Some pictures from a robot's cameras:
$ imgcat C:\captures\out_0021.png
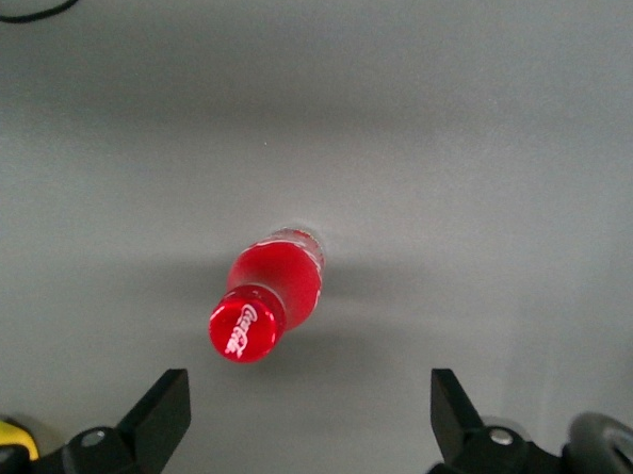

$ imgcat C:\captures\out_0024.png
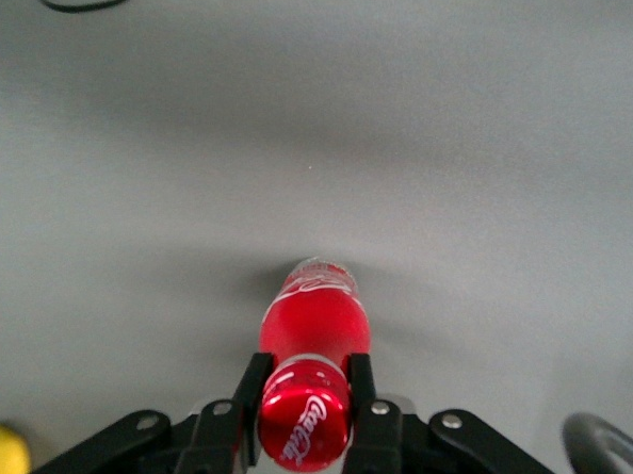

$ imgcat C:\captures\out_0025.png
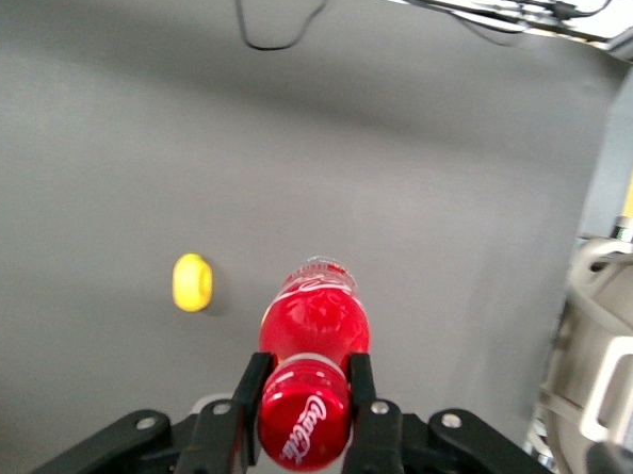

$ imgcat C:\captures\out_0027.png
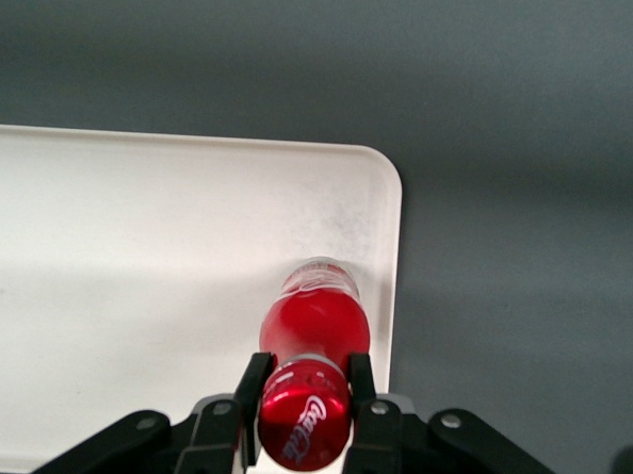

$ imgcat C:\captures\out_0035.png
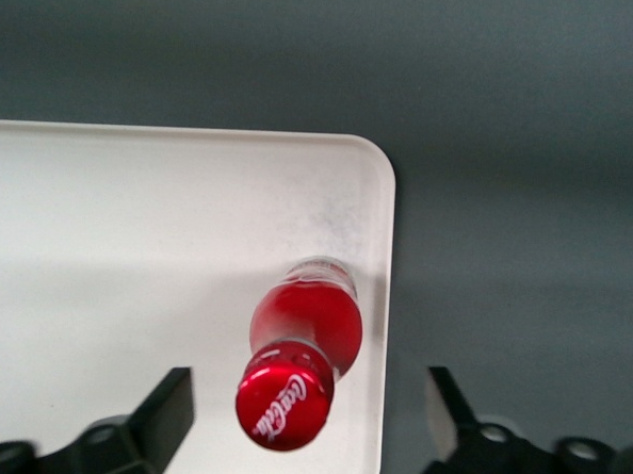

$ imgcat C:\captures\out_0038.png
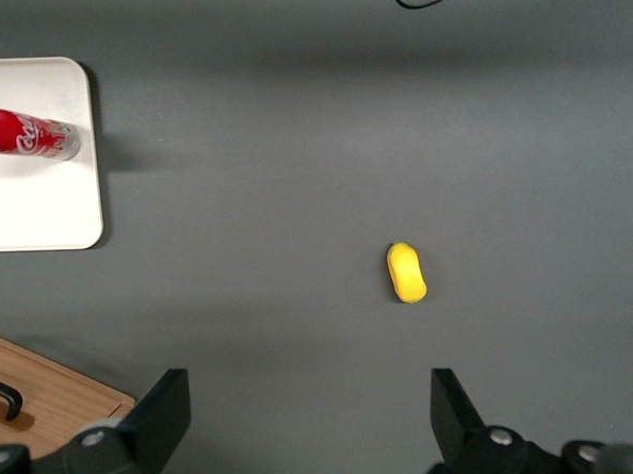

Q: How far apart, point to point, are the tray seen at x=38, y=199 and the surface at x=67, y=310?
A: Roughly 16.8 cm
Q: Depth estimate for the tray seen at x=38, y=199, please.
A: Roughly 60.1 cm
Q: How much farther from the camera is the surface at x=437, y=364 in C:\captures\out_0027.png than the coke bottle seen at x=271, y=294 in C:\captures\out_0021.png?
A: 14.9 cm
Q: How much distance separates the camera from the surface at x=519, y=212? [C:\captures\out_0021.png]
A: Roughly 32.5 cm
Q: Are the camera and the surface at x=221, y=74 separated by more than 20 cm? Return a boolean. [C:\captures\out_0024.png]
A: True
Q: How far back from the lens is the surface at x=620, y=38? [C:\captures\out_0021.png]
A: Roughly 31.1 cm
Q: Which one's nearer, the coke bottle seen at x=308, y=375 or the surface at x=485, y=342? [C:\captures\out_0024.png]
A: The coke bottle seen at x=308, y=375
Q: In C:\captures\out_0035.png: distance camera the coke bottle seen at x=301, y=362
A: Roughly 11.8 cm
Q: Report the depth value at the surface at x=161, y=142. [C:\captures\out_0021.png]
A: Roughly 33.0 cm
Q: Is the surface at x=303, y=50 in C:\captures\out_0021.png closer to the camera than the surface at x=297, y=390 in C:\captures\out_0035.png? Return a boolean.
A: False
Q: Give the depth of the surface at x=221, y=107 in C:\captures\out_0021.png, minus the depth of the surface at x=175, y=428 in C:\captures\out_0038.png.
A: 19.6 cm
